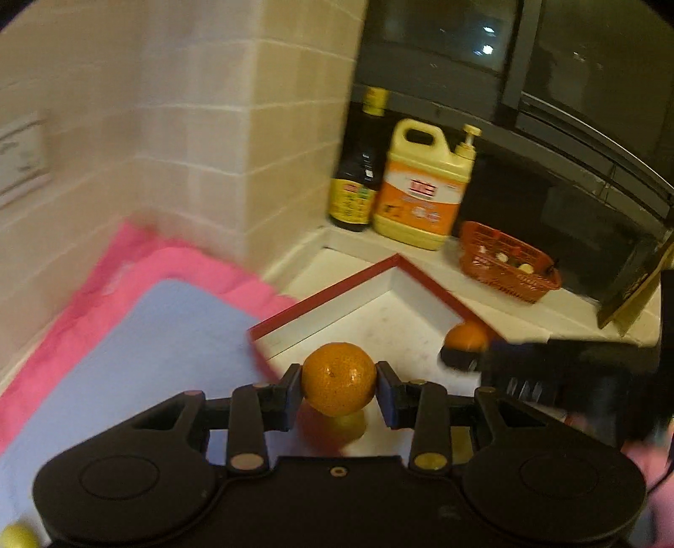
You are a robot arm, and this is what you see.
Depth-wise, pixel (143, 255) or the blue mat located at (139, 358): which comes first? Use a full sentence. Comparing how far pixel (143, 255) and the blue mat located at (139, 358) are from the camera, the nearer is the blue mat located at (139, 358).
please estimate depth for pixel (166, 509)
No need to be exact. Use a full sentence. Pixel (166, 509) sits 0.04 m from the camera.
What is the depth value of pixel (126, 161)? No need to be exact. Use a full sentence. The range from the camera to pixel (126, 161) is 0.33 m.
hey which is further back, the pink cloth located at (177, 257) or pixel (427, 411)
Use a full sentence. Ranking the pink cloth located at (177, 257) and pixel (427, 411) by depth, the farther comes out as the pink cloth located at (177, 257).
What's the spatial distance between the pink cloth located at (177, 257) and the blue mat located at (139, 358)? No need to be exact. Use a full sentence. The real-world distance between the pink cloth located at (177, 257) and the blue mat located at (139, 358) is approximately 0.14 m.
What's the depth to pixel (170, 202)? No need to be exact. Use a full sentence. In this image, the depth of pixel (170, 202) is roughly 0.38 m.
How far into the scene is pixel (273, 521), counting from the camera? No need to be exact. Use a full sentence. In this image, the depth of pixel (273, 521) is roughly 0.04 m.
